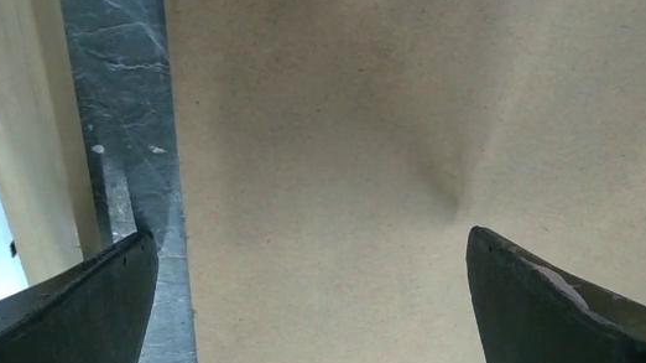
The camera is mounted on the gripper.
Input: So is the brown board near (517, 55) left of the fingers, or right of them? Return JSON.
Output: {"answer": "right"}
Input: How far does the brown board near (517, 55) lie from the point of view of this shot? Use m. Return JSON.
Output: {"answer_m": 0.12}
